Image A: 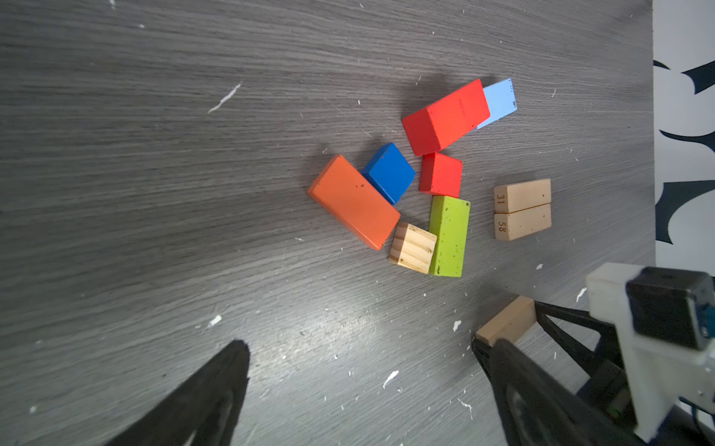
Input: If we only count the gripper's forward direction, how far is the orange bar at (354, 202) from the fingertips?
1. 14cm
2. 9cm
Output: 2. 9cm
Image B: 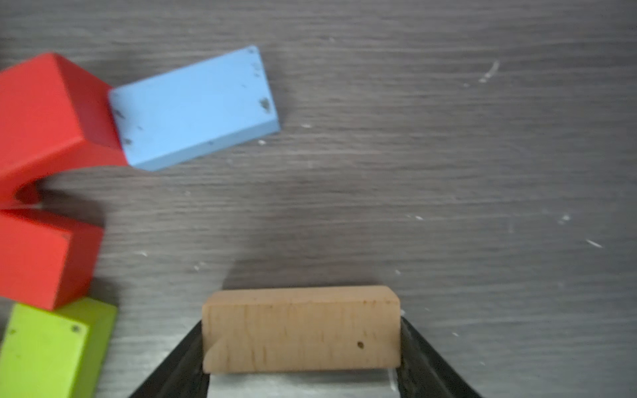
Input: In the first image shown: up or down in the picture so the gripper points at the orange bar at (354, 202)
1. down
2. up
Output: 2. up
